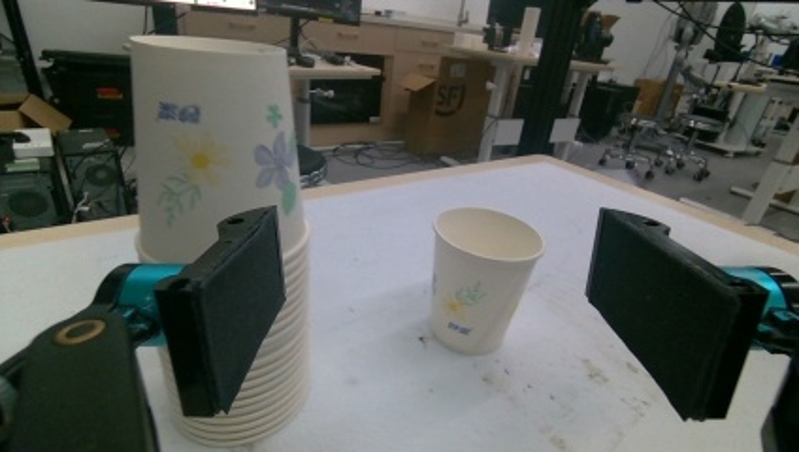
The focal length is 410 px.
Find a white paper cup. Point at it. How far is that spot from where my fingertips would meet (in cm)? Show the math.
Where the fingertips would meet: at (437, 247), depth: about 11.2 cm
White paper cup: at (470, 315), depth: about 25.3 cm
Forward = object depth - fingertip depth = 25.3 - 11.2 = 14.1 cm
Right of the fingertips: about 3.4 cm
Down from the fingertips: about 5.0 cm
Distance = sqrt(forward^2 + right^2 + down^2) = sqrt(14.1^2 + 3.4^2 + 5.0^2) = 15.3 cm
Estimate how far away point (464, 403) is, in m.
0.234
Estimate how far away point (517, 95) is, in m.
2.370
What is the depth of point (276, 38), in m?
2.217
